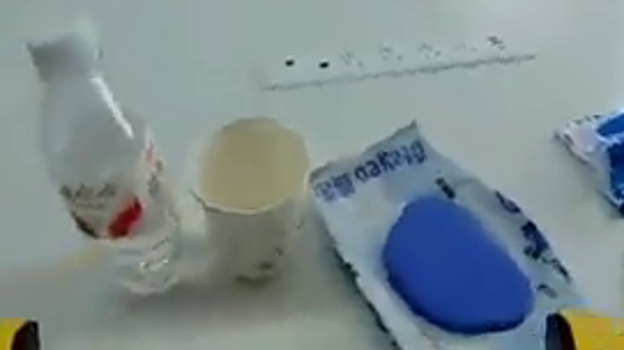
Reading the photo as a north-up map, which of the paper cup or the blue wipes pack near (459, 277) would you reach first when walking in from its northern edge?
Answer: the paper cup
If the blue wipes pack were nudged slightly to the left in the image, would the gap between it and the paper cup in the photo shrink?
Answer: yes
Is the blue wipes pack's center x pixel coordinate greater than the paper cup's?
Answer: yes
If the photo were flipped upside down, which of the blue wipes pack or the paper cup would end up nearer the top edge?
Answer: the blue wipes pack
